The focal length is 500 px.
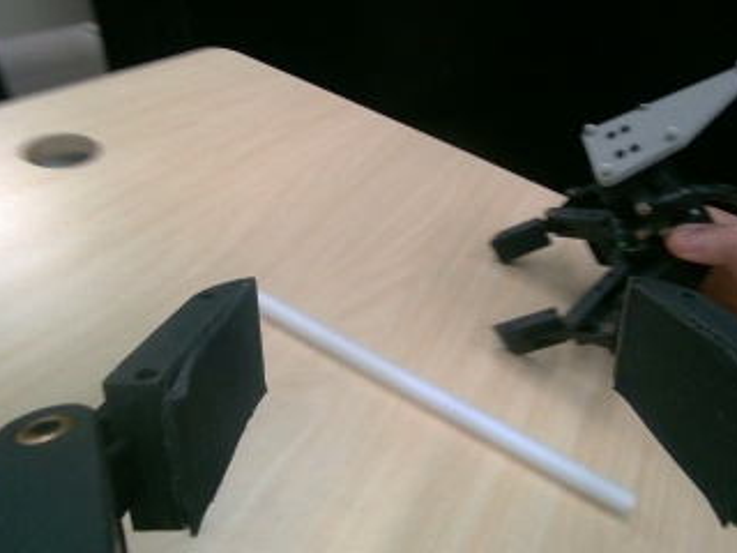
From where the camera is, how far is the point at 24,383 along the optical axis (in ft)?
0.802

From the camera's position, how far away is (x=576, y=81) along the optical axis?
106.1cm

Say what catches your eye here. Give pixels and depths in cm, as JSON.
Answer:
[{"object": "tube", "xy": [445, 404], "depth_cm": 26.9}]

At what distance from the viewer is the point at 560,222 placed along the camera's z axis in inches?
13.03

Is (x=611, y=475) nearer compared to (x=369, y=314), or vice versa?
(x=611, y=475)

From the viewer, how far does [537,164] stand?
121.8 centimetres

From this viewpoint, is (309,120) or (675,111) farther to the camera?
(309,120)

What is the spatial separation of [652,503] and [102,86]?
1.726ft

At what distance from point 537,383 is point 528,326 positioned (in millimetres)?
38

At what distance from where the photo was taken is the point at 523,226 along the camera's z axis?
13.66 inches

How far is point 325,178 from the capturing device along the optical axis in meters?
0.412

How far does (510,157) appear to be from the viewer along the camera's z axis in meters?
1.245

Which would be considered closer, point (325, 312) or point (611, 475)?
point (611, 475)

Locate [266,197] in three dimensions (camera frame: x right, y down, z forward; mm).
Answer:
(-76, -60, 380)

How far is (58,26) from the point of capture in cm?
152.1

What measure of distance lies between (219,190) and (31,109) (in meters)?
0.182

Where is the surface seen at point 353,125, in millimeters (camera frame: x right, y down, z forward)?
(-14, -146, 485)

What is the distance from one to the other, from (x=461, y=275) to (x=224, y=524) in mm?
215
